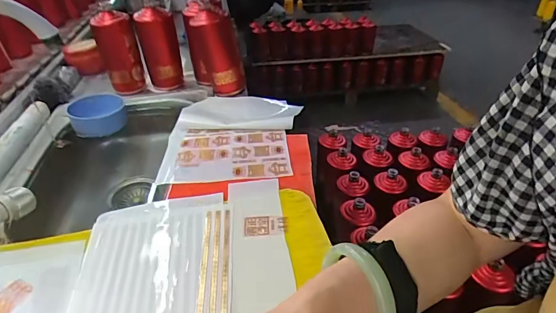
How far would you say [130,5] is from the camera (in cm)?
137.8

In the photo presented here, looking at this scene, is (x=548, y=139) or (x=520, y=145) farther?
(x=520, y=145)

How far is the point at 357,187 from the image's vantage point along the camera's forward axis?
912 mm

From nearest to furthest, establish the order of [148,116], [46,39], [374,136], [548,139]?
[548,139] < [46,39] < [148,116] < [374,136]

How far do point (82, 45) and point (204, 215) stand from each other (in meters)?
0.768

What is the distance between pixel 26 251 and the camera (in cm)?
45.2

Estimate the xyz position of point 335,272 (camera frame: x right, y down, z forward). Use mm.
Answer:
(38, 77, 242)

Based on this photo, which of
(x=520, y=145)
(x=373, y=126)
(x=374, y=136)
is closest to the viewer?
(x=520, y=145)

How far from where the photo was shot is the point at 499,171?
26.0 cm

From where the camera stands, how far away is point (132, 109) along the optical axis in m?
0.849

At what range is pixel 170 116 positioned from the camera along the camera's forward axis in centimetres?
87.3

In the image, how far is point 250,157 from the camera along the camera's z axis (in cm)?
60.7

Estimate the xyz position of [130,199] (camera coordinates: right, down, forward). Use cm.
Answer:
(-27.7, 8.2, 68.8)

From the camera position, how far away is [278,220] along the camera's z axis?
47.3 cm

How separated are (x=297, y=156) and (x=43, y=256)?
375mm

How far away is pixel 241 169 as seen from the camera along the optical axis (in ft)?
1.903

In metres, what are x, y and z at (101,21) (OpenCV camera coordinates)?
(-0.381, -0.292, 0.788)

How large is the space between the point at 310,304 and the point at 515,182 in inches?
6.43

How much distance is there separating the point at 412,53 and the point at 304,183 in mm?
2341

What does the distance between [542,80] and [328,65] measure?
87.28 inches

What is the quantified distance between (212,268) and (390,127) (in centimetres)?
191.8

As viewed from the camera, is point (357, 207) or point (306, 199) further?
point (357, 207)

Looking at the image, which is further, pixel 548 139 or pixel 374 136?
pixel 374 136
